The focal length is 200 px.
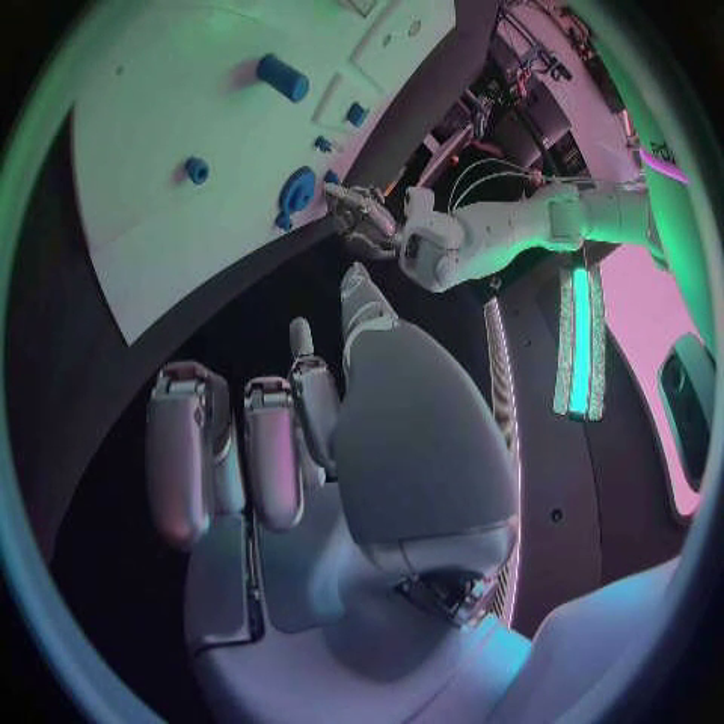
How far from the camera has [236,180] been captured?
14.0cm

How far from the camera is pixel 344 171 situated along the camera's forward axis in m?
0.31

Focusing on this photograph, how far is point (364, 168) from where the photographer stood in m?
0.37

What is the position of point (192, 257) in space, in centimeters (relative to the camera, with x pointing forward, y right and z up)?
(15.7, -16.6, 8.5)

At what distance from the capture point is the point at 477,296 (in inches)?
91.13

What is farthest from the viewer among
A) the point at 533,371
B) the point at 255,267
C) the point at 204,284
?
the point at 533,371

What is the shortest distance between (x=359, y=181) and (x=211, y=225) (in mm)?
385

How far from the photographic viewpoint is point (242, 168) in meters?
0.14

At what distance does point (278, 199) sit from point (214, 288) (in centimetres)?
13.7

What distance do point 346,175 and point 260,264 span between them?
0.707 ft

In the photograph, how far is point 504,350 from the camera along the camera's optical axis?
1.72 meters

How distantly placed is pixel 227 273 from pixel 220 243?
0.08 m

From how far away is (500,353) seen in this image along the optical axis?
173.7cm

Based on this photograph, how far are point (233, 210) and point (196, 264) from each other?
0.199 feet

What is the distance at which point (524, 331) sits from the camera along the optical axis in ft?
5.38

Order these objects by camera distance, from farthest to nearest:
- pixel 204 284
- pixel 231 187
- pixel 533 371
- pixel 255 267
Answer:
pixel 533 371 > pixel 255 267 > pixel 204 284 > pixel 231 187

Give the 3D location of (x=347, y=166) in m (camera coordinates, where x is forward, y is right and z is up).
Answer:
(0.306, -0.016, 0.284)

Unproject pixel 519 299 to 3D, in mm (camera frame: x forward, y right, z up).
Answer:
(1890, 1906, 585)

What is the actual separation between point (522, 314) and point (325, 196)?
234.2cm

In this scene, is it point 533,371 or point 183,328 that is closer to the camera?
point 183,328

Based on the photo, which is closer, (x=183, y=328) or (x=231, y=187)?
(x=231, y=187)

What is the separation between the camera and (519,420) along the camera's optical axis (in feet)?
4.17
